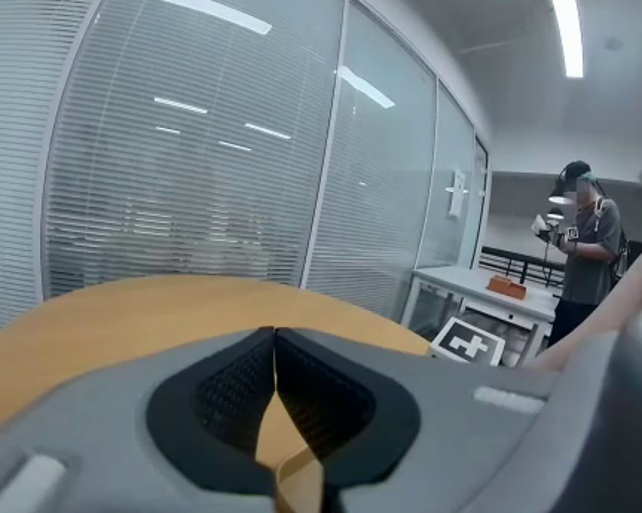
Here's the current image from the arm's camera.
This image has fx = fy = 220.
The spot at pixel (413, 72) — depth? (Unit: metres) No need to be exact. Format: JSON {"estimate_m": 1.34}
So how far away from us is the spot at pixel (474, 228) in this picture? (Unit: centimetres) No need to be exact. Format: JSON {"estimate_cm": 296}
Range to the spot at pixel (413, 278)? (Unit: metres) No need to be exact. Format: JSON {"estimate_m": 1.81}
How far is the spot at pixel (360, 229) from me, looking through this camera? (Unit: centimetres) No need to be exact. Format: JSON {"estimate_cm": 130}
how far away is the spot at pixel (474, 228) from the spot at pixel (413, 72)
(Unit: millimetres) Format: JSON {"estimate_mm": 2371}
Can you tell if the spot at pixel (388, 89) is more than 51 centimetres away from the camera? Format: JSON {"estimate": true}
